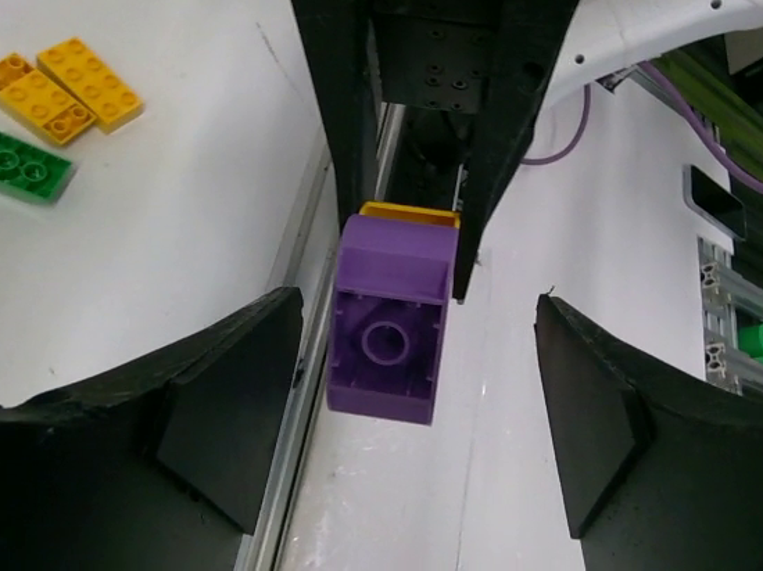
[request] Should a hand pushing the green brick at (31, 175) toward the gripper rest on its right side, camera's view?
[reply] No
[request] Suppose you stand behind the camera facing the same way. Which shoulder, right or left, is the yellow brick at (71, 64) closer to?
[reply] Left
